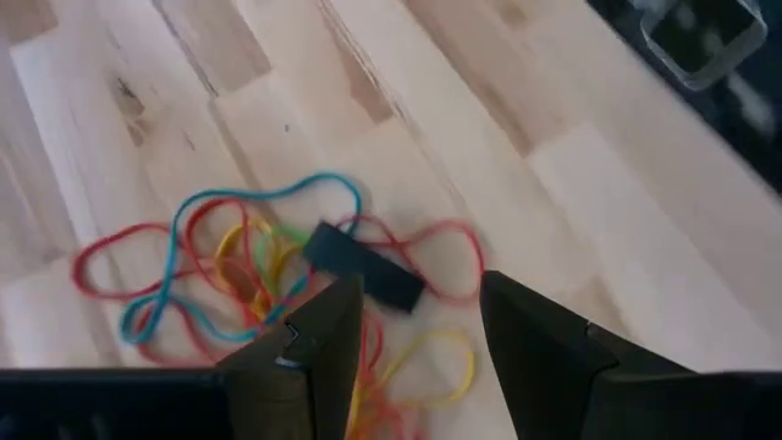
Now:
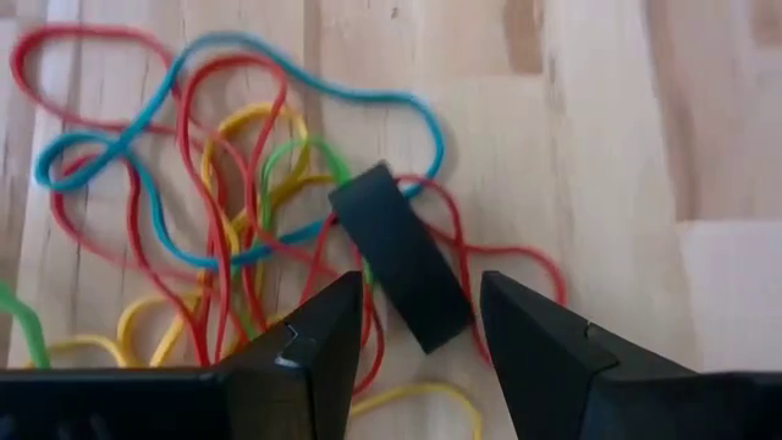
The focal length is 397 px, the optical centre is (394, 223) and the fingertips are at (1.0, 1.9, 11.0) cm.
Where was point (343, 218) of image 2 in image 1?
[317, 262]
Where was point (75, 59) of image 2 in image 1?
[109, 260]
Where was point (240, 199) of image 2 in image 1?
[251, 287]
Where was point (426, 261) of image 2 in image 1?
[379, 266]
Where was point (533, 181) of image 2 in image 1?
[423, 182]
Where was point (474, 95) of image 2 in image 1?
[361, 151]
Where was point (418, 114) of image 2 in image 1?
[332, 180]
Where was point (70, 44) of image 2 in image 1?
[102, 253]
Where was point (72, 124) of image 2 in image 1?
[128, 299]
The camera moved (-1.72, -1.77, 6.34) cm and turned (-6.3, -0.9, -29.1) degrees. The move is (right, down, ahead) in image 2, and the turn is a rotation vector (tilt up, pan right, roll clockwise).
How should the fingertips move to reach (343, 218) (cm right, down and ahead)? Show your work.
Same point in image 1: (317, 262)
Lens distortion: small
Without the rotation = (317, 262) rotated by (6.3, 0.9, 29.1) degrees = (325, 179)
Shift in y = 179 - 218 = -39 px
Pixels from centre = 179 - 223 = -44 px
Depth = (focal length · move down - pixels from centre · move ahead) / shift = (397 · (-1.77) - (-44) · 6.34) / (-39) = (-702.69 - (-278.96)) / (-39) = -423.73 / (-39) = 10.9 cm
Right of the camera = (x - centre x) · depth / focal length = (343 - 394) · 10.9 / 397 = -1.4 cm
Down from the camera = (y - centre y) · depth / focal length = (218 - 223) · 10.9 / 397 = -0.1 cm
Offset = (right, down, depth) - fingertips = (-1.4, -0.1, 10.9) - (1.0, 1.9, 11.0) = (-2.4, -2.0, -0.1) cm
If I closed now, would that point be between the fingertips? no
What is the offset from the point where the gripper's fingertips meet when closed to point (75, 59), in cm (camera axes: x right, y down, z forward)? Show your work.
Same point in image 1: (109, 260)
Lens distortion: small
Without the rotation = (109, 260) rotated by (6.3, 0.9, 29.1) degrees = (143, 76)
Shift in x = 143 - 75 = 68 px
Pixels from centre = 143 - 394 = -251 px
Depth = (focal length · move right - pixels from centre · move ahead) / shift = (397 · (-1.72) - (-251) · 6.34) / 68 = (-682.84 - (-1591.34)) / 68 = 908.5 / 68 = 13.4 cm
Right of the camera ≈ -10.9 cm
Down from the camera ≈ -5.6 cm
Offset = (right, down, depth) - fingertips = (-10.9, -5.6, 13.4) - (1.0, 1.9, 11.0) = (-11.9, -7.5, 2.4) cm
If I closed now, would that point be between the fingertips? no
